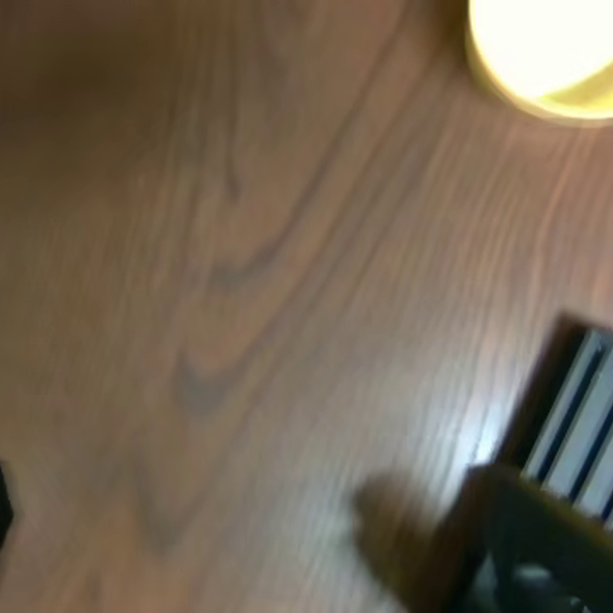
Ignoring left-right and up-down, how far ahead of the fingers along the tool axis is the small yellow cup @ (586, 60)? Tell me briefly.
Answer: Close to 26.4 cm.
Figure out if the end effector must move up or down in its own image frame to point at the small yellow cup @ (586, 60). Tell me briefly.
Answer: Direction: up.
Q: lateral offset of the small yellow cup @ (586, 60) from the end effector's fingertips. Tell me briefly.
Answer: Probably 19.2 cm to the right.
